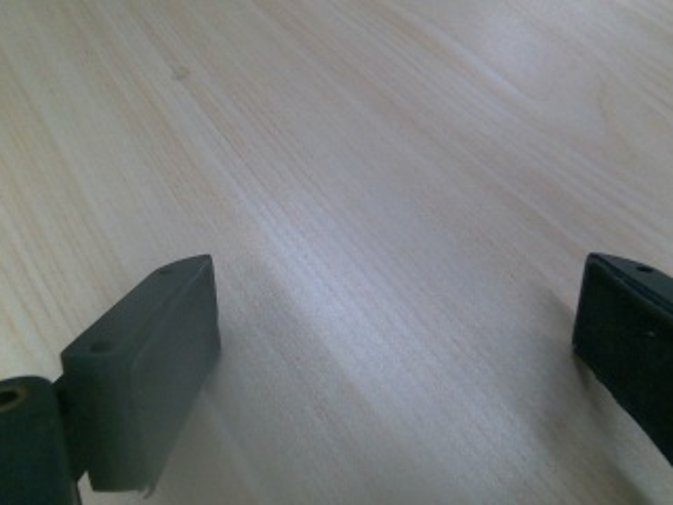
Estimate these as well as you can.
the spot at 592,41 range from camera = 0.148 meters
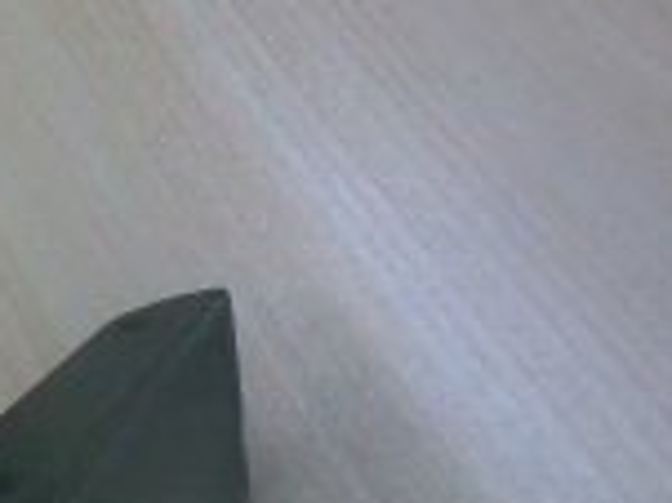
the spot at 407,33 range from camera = 0.136 meters
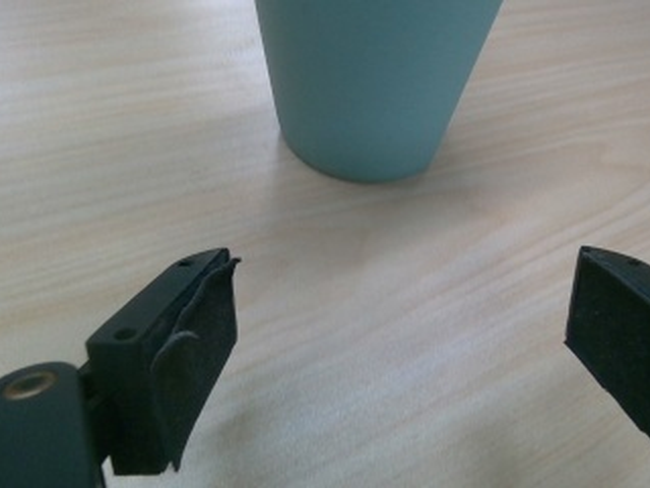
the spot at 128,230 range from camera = 0.151 meters
